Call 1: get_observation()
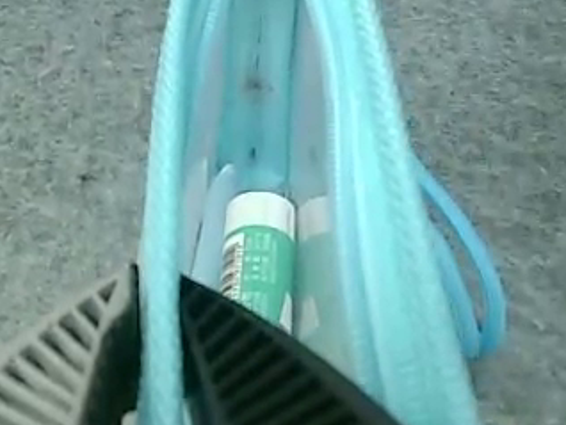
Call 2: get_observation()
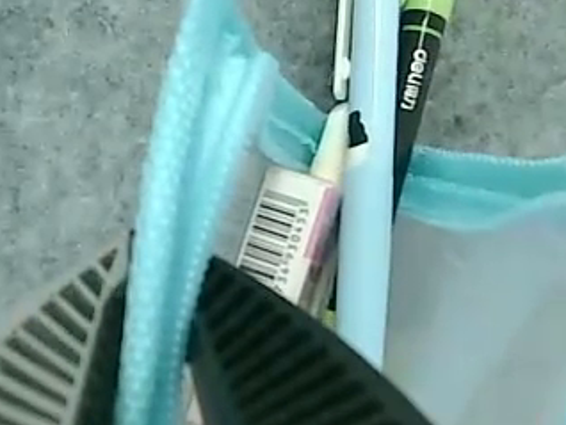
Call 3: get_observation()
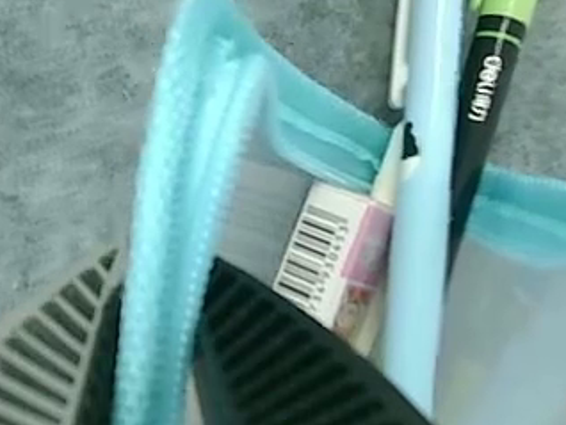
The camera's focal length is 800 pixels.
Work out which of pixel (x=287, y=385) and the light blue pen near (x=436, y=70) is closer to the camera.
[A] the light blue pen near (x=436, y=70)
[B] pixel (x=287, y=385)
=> B
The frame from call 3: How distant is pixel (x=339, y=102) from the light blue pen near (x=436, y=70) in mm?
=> 20 mm.
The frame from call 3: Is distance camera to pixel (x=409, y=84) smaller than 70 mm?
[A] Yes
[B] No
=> B
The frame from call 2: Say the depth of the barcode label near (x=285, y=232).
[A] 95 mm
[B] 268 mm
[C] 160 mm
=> C
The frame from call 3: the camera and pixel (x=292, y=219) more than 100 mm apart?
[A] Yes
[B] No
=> A
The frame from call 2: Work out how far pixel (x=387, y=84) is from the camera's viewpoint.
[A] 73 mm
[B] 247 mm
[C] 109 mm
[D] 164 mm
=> D
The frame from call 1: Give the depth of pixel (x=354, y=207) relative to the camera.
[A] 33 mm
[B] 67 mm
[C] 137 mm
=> C
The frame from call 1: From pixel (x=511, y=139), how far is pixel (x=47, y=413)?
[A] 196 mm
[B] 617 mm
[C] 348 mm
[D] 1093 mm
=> C
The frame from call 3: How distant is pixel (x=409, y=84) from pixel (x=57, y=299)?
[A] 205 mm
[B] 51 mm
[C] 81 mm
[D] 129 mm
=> C
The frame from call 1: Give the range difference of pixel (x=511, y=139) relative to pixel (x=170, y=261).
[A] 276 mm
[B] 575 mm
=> A
